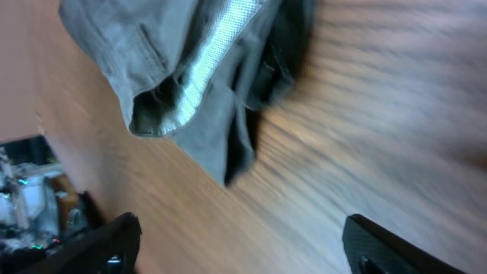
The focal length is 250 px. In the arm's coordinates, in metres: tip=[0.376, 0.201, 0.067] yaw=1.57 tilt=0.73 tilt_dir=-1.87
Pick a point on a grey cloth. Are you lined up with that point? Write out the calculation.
Grey cloth: at (196, 59)
Going straight down, the gripper lands at: (323, 171)
Error right in the image: about -0.086 m
Error up in the image: about 0.068 m
Image right, in the arm's axes = (cos(yaw), sin(yaw)) = (cos(1.57), sin(1.57)) = (0.001, 1.000)
Image up, in the arm's axes = (-sin(yaw), cos(yaw)) = (-1.000, 0.001)
Move = error right * image right + error up * image up = -0.086 * (0.001, 1.000) + 0.068 * (-1.000, 0.001) = (-0.068, -0.086) m
Target = tip + move = (0.376, 0.201) + (-0.068, -0.086) = (0.308, 0.115) m
Length of the move = sqrt((-0.068)^2 + (-0.086)^2) = 0.110 m
Lined up (within 0.02 m)? 0.110 >= 0.02, so no
